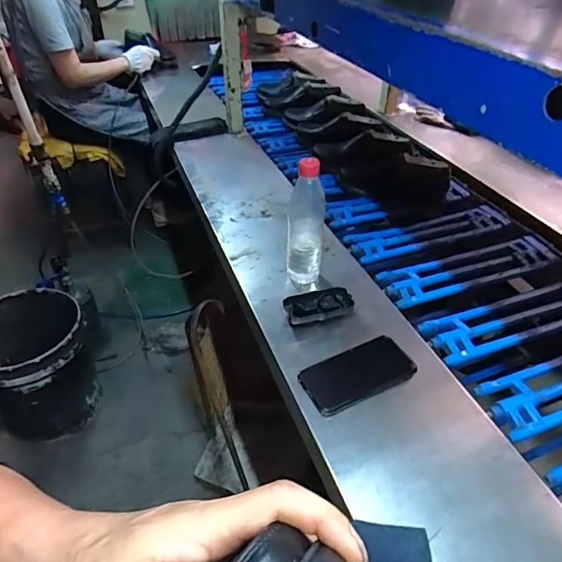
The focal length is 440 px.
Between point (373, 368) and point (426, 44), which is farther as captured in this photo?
point (373, 368)

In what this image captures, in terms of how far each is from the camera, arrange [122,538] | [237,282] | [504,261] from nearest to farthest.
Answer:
[122,538]
[237,282]
[504,261]

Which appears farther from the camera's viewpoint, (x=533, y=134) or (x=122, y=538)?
(x=533, y=134)

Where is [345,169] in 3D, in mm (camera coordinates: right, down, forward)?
(175, -301, 1195)

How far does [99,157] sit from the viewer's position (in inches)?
70.40

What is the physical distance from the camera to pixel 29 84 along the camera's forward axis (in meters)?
1.606

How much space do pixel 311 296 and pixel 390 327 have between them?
142mm

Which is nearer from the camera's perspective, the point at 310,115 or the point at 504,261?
the point at 504,261

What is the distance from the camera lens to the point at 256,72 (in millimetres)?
2016

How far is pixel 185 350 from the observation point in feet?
5.324

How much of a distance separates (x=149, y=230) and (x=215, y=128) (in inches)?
33.53

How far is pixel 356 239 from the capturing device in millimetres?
996

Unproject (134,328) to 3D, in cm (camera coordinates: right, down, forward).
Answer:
(-55.6, 17.9, 167.4)

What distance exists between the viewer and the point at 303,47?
232.0 centimetres

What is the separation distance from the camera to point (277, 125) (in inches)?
59.63

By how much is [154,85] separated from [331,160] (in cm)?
100.3

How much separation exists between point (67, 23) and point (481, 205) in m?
1.520

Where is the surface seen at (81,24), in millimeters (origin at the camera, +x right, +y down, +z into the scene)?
(-722, -931, 1605)

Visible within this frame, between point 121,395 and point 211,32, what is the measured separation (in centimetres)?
193.9

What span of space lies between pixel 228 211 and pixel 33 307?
2.464 ft

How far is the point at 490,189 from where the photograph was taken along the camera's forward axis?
1.151 metres

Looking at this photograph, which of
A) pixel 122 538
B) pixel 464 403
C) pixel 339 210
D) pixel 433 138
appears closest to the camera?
pixel 122 538

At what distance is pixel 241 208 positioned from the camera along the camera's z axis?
3.333 ft
